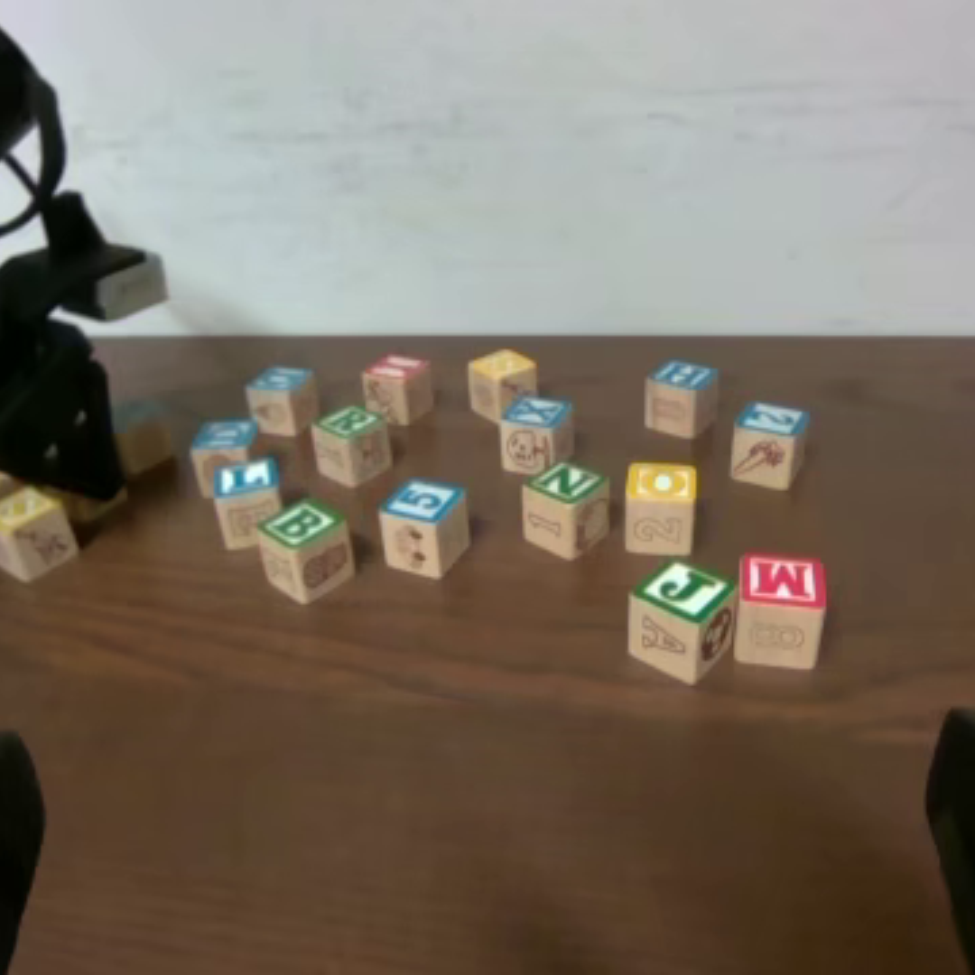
<question>Which side of the image, left or right, is nearer to the yellow-faced cube at <664, 483>?</question>
<answer>right</answer>
<question>If this photo were mirrored horizontally, on which side of the gripper would the yellow-faced cube at <664, 483> appear, right or left?</question>
<answer>left</answer>
